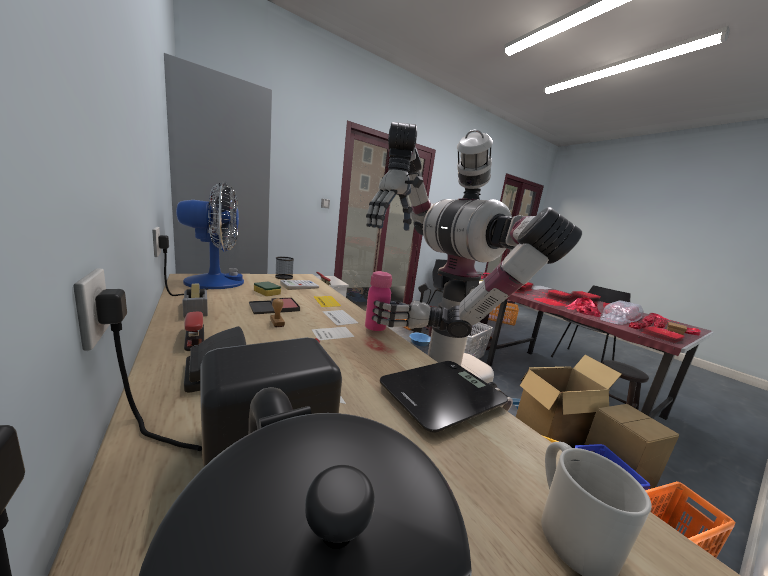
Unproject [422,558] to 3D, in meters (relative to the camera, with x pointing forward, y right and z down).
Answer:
(0.098, 0.014, 0.095)

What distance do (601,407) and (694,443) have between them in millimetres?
971

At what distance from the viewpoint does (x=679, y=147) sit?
11.038 ft

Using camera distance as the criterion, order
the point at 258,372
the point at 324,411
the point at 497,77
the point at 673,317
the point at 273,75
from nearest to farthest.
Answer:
the point at 258,372 < the point at 324,411 < the point at 273,75 < the point at 497,77 < the point at 673,317

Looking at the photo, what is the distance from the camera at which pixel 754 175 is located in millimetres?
2914

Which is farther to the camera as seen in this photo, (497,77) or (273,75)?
(497,77)

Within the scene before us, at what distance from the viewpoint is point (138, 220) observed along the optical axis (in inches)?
25.41

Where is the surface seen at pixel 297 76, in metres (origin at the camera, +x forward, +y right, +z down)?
(2.333, -0.727, -1.777)

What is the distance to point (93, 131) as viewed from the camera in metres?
0.387

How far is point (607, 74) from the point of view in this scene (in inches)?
92.73

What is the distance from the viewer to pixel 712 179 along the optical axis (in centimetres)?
315.4

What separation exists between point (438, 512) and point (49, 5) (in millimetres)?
548

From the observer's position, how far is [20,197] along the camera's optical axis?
22.6 centimetres

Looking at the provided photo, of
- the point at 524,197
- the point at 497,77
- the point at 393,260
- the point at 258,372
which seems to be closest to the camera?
the point at 258,372

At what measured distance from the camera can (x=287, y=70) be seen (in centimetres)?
228.5

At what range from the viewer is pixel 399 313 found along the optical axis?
780mm

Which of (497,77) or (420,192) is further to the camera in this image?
(497,77)

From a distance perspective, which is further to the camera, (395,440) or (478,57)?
(478,57)

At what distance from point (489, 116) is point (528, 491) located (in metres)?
4.196

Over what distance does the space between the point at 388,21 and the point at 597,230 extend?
3854 mm

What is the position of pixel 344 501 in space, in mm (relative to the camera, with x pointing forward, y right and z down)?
(92, -13, 71)

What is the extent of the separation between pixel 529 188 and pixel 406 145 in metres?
4.466

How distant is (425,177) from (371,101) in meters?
0.993
